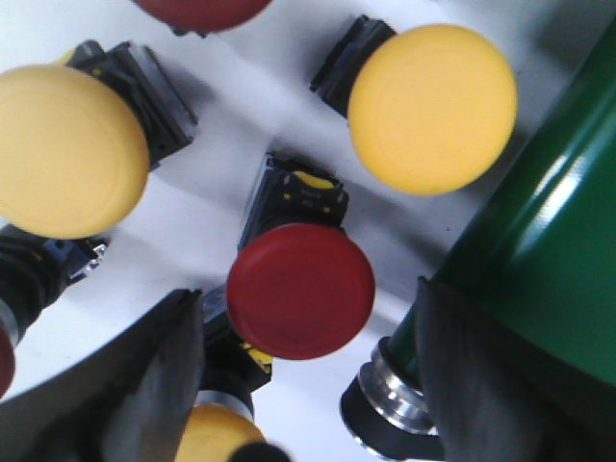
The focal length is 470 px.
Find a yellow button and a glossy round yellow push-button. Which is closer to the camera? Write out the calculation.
Yellow button: at (217, 432), depth ≈ 13.2 cm
Glossy round yellow push-button: at (433, 105), depth ≈ 10.5 cm
Comparison: 10.5 < 13.2
Answer: glossy round yellow push-button
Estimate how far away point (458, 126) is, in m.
0.11
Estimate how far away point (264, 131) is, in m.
0.18
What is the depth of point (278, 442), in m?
0.24
